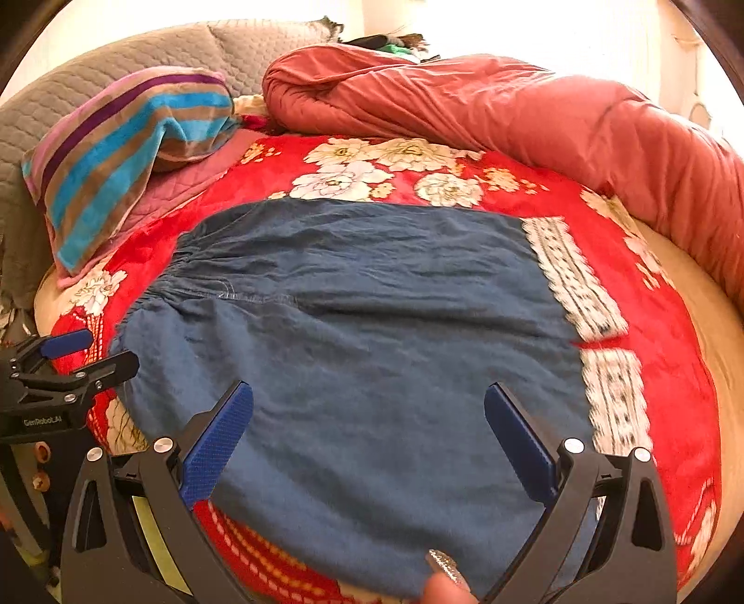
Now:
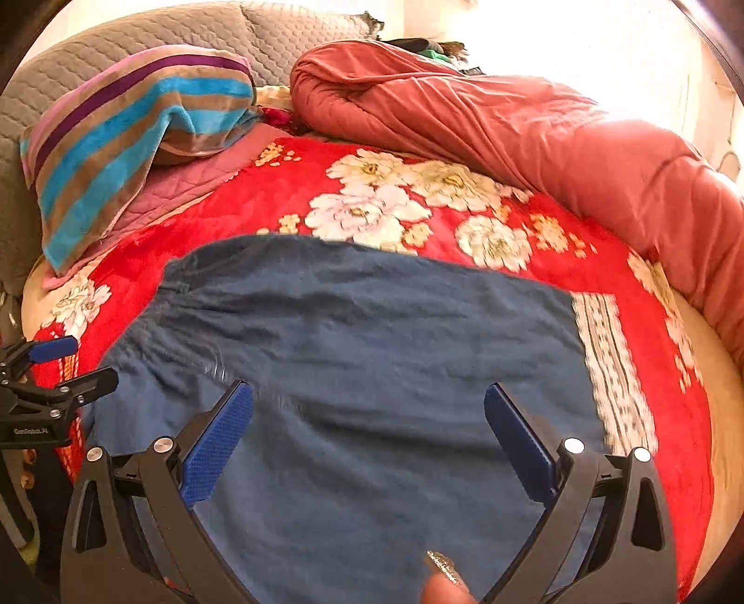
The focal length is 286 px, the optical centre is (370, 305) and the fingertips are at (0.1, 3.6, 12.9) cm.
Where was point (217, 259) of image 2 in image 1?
[222, 225]
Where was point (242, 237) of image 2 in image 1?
[241, 205]
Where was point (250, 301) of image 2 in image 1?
[252, 245]
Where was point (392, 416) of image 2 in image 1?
[369, 295]
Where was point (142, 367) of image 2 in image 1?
[164, 304]
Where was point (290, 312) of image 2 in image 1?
[285, 248]
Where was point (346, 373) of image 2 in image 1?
[330, 274]
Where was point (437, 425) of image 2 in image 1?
[404, 298]
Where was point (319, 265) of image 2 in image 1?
[304, 216]
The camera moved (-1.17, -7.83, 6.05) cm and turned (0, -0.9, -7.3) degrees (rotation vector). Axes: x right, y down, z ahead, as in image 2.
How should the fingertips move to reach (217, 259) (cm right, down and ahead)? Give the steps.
In image 1: (222, 225)
Lens distortion: too large to triangulate
Estimated depth ≈ 26.3 cm
Right of the camera ≈ -15.8 cm
Down from the camera ≈ -4.8 cm
From the fingertips = (right, down, depth) - fingertips = (-15.8, -4.8, 26.3) - (0.1, 3.6, 12.9) = (-15.9, -8.4, 13.4) cm
Would the fingertips close on that exact spot? no
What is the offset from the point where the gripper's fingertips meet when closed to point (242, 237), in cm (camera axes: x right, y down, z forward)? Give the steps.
In image 1: (241, 205)
Lens distortion: too large to triangulate
Estimated depth ≈ 26.9 cm
Right of the camera ≈ -13.2 cm
Down from the camera ≈ -7.1 cm
From the fingertips = (right, down, depth) - fingertips = (-13.2, -7.1, 26.9) - (0.1, 3.6, 12.9) = (-13.3, -10.7, 14.0) cm
Would the fingertips close on that exact spot? no
